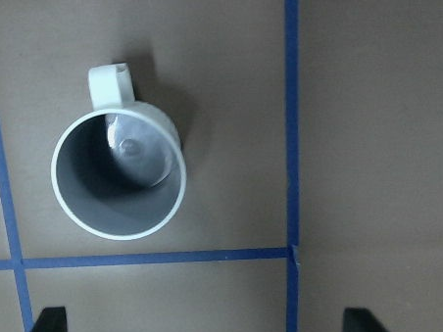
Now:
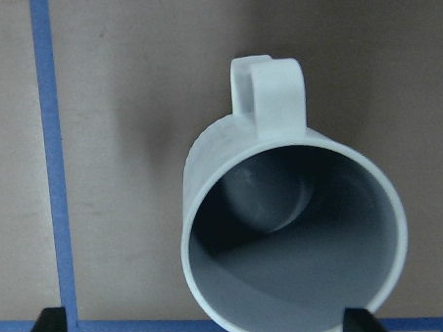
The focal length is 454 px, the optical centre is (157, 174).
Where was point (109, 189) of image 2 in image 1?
[35, 160]
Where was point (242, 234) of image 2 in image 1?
[129, 187]
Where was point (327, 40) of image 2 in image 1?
[172, 50]
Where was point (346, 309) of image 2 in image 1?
on the gripper
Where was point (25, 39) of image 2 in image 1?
out of view
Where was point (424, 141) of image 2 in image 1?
[248, 116]
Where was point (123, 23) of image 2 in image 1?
[34, 44]
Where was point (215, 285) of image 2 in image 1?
[88, 211]
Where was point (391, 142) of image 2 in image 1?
[226, 118]
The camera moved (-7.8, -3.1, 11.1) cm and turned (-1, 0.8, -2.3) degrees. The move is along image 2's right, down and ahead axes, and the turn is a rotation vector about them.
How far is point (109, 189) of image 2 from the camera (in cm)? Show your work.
Match in image 1: (35, 160)
Lens distortion: small
With the camera's turn undone = (35, 160) rotated by (1, -0.8, 2.3) degrees = (29, 147)
Disparity in x = 29 - 109 = -80 px
Pixels from centre = 29 - 157 = -128 px
Depth = (focal length * move right - pixels from centre * move ahead) / disparity = (454 * (-7.8) - (-128) * 11.1) / (-80) = (-3541.2 - (-1420.8)) / (-80) = -2120.4 / (-80) = 26.5 cm
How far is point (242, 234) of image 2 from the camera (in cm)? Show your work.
Match in image 1: (129, 187)
Lens distortion: small
With the camera's turn undone = (129, 187) rotated by (1, -0.8, 2.3) degrees = (122, 178)
Disparity in x = 122 - 242 = -120 px
Pixels from centre = 122 - 157 = -35 px
Depth = (focal length * move right - pixels from centre * move ahead) / disparity = (454 * (-7.8) - (-35) * 11.1) / (-120) = (-3541.2 - (-388.5)) / (-120) = -3152.7 / (-120) = 26.3 cm
